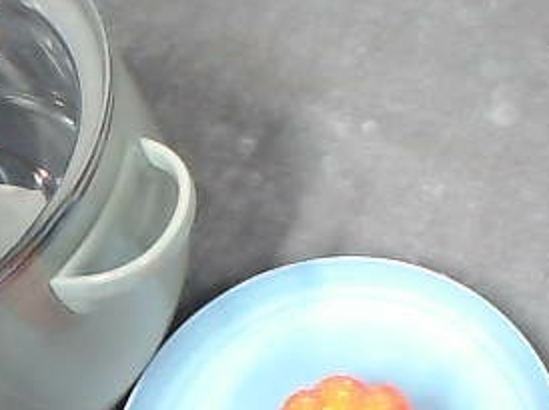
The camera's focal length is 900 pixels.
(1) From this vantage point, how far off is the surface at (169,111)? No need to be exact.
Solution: Close to 54 centimetres.
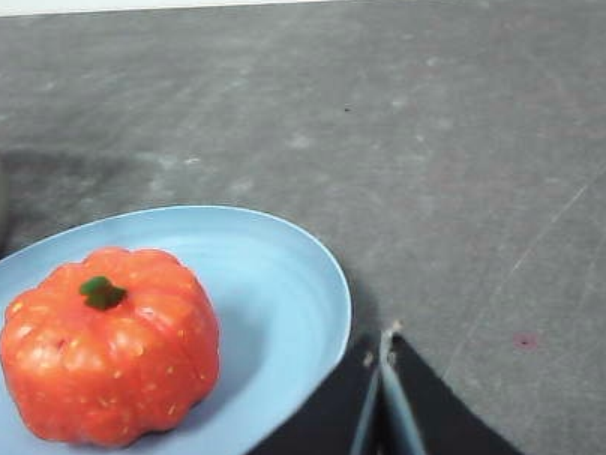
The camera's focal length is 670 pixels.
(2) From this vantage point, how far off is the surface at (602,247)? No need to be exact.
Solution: Close to 33 centimetres.
